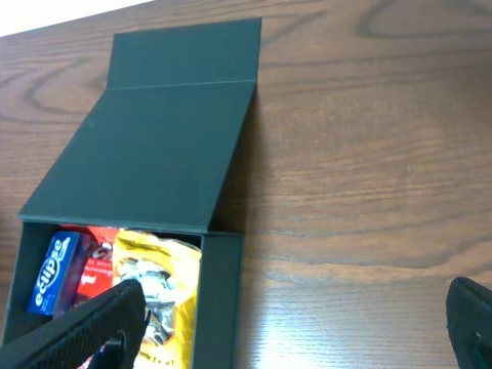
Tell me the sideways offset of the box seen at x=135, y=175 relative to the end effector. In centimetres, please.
For the box seen at x=135, y=175: 14.9 centimetres left.

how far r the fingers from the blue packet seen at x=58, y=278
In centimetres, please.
Roughly 31.6 centimetres.

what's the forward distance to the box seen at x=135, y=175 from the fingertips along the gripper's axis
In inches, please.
About 8.5 inches.

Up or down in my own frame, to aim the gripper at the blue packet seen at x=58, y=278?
In the gripper's own frame, pointing straight at the blue packet seen at x=58, y=278 requires the gripper to move down.

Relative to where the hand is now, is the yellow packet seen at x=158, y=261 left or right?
Left, as far as I can tell.

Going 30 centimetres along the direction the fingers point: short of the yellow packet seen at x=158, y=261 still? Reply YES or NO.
NO

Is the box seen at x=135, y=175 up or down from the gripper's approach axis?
For pointing at the box seen at x=135, y=175, the required vertical shift in the gripper's own frame is down.

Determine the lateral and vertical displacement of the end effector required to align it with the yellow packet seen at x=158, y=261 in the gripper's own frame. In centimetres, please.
Move the gripper 11.6 centimetres left and 11.0 centimetres down.

